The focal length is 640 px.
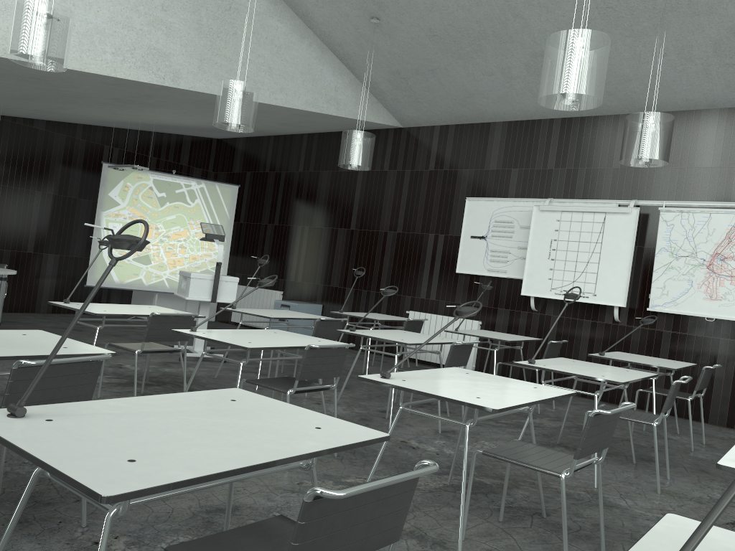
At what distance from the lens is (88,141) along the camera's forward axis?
31.5 feet

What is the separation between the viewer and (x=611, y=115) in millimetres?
7314

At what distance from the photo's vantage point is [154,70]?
591 cm

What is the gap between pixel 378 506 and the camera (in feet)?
4.69

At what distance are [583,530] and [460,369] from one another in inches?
39.2

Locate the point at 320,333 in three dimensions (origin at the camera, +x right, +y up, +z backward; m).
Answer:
(-0.41, -0.52, -5.61)

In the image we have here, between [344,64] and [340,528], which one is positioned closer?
[340,528]

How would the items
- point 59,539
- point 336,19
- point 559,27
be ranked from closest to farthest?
point 59,539
point 559,27
point 336,19

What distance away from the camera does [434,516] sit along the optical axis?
3.08 meters

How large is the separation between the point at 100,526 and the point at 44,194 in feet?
25.7

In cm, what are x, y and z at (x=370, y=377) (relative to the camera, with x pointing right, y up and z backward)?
(1, -46, -289)

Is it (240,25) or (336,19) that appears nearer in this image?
(240,25)

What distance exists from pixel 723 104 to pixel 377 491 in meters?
6.72

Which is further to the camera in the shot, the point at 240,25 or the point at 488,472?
the point at 240,25

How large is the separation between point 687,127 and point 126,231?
744 centimetres

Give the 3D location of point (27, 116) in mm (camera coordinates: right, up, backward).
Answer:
(-4654, 2177, -8715)

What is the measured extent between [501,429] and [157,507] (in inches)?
121

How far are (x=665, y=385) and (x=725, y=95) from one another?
3037mm

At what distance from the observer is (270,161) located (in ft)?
34.9

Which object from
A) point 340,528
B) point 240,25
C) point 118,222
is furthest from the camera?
point 118,222

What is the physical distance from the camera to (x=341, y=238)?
9546mm

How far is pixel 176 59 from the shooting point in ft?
20.0

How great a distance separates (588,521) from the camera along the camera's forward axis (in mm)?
3251
